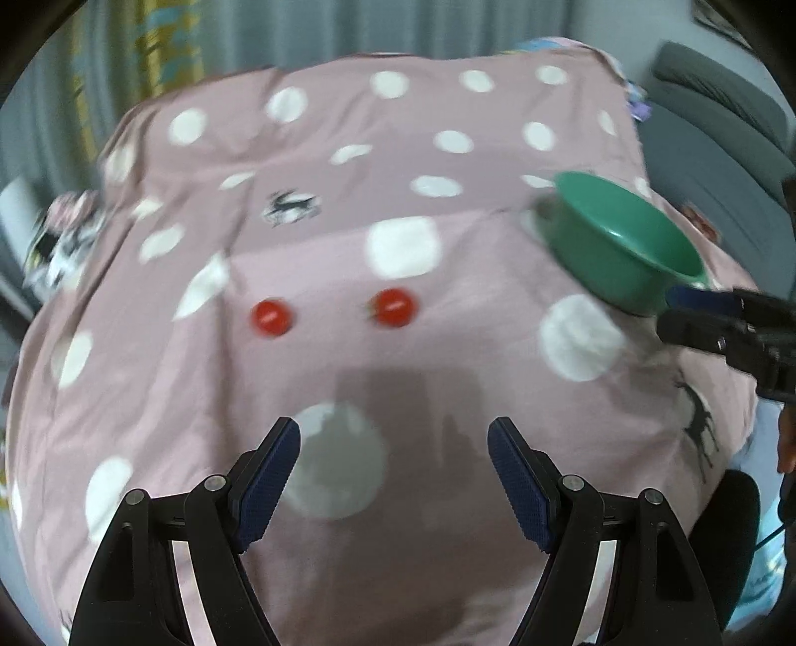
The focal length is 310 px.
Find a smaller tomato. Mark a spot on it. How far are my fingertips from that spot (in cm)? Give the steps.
Where the fingertips would meet: pixel (395, 419), depth ≈ 13.1 cm
Smaller tomato: pixel (272, 317), depth ≈ 20.4 cm
Forward = object depth - fingertip depth = 20.4 - 13.1 = 7.3 cm
Right of the fingertips ≈ -8.7 cm
Down from the fingertips ≈ -5.0 cm
Total distance = sqrt(forward^2 + right^2 + down^2) = sqrt(7.3^2 + (-8.7)^2 + (-5.0)^2) = 12.4 cm
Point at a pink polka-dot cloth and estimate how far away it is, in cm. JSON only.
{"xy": [324, 187], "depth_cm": 37.3}
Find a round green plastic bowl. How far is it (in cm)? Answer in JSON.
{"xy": [620, 245], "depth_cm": 19.5}
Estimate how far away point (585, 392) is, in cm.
18.5
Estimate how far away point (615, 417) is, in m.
0.17
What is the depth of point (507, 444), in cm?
9.3
